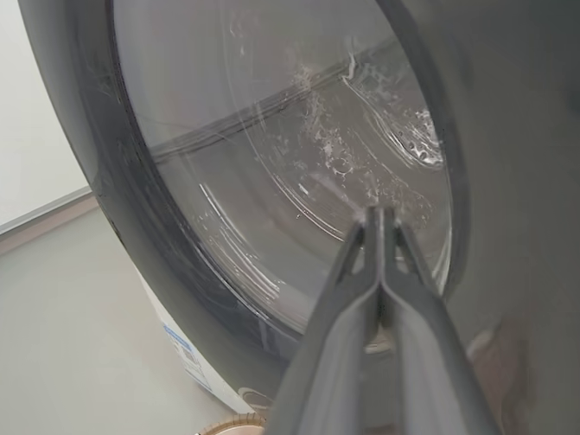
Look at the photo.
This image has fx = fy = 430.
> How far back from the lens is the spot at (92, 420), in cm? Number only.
64.8
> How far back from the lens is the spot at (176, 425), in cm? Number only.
61.2
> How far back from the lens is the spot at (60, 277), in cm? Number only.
98.6
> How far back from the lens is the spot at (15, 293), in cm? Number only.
95.4
